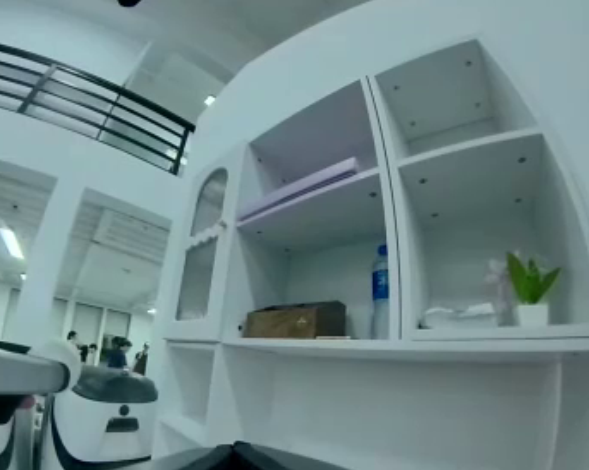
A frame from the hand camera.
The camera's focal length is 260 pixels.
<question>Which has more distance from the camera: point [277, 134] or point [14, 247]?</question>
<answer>point [14, 247]</answer>
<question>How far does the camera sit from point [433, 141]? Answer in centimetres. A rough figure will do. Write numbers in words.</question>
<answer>seventy-seven centimetres</answer>
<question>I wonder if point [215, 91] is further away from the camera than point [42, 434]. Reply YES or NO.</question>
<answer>YES</answer>
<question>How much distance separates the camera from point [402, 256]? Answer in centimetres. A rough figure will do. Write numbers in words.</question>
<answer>forty-two centimetres</answer>
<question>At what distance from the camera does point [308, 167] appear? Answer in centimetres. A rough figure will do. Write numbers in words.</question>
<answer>ninety-five centimetres</answer>
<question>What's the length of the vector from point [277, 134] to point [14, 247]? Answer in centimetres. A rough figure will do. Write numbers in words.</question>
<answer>four hundred thirteen centimetres</answer>
